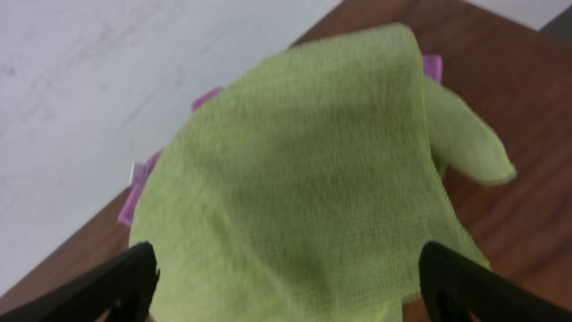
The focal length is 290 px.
* **jaw tip to the cloth located at [295, 207] distance:** 3 in.
